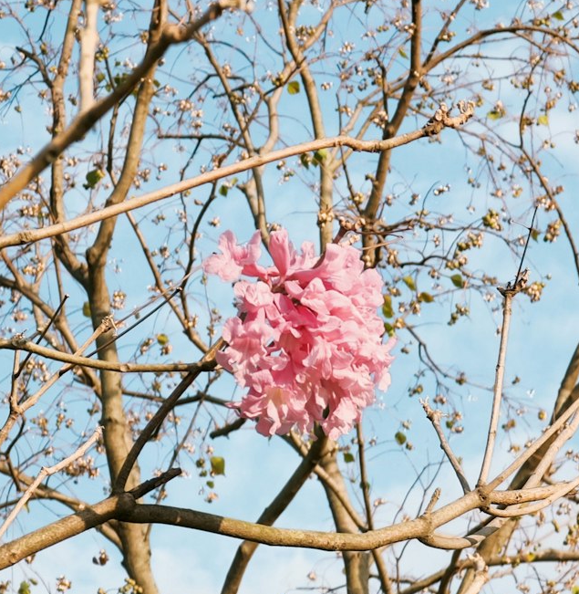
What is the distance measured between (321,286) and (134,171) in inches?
196

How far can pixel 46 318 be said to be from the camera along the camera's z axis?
23.6 feet

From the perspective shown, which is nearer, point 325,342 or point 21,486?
point 325,342

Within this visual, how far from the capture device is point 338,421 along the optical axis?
2197 mm

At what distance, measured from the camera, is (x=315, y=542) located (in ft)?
6.99

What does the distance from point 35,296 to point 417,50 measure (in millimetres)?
2521

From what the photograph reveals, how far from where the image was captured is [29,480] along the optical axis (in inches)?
254

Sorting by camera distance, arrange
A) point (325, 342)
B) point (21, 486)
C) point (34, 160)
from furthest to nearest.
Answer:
1. point (21, 486)
2. point (325, 342)
3. point (34, 160)

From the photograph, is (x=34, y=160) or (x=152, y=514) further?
(x=152, y=514)

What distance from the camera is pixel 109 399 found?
6.72 m

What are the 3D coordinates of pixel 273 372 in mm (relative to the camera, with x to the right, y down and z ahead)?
(-27, 133, 2108)

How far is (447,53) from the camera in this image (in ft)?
20.8

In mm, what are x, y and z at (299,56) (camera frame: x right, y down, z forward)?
(55, -1317, 6625)

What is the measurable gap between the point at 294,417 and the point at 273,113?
538 centimetres

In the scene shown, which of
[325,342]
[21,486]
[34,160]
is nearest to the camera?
[34,160]

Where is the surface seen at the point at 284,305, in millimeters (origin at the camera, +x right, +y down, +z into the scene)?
(-8, 15, 2115)

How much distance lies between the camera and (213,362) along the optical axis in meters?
2.24

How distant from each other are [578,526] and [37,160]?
565cm

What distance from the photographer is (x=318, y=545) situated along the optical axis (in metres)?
2.14

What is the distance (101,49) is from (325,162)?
1.41 metres

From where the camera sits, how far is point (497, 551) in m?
6.42

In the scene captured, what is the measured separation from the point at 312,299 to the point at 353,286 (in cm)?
9

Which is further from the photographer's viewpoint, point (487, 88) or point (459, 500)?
point (487, 88)
